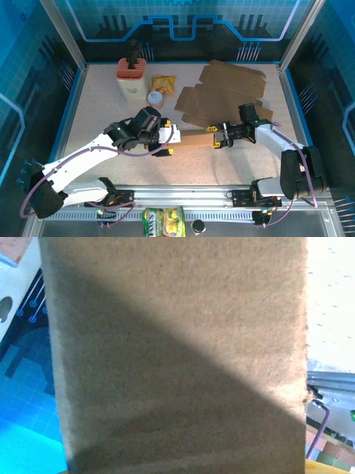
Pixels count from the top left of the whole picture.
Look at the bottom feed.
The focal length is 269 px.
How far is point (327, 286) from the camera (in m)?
0.161
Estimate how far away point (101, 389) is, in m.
0.050
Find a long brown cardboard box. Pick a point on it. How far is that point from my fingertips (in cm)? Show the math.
Where the fingertips would meet: at (202, 466), depth ~ 9.3 cm
Long brown cardboard box: at (177, 337), depth ~ 5.0 cm
Forward = object depth - fingertip depth = 5.0 - 9.3 = -4.3 cm
Right of the fingertips ~ -0.5 cm
Down from the fingertips ~ -4.0 cm
Distance = sqrt(forward**2 + right**2 + down**2) = sqrt((-4.3)**2 + (-0.5)**2 + (-4.0)**2) = 5.9 cm
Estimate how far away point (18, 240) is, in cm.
28.4
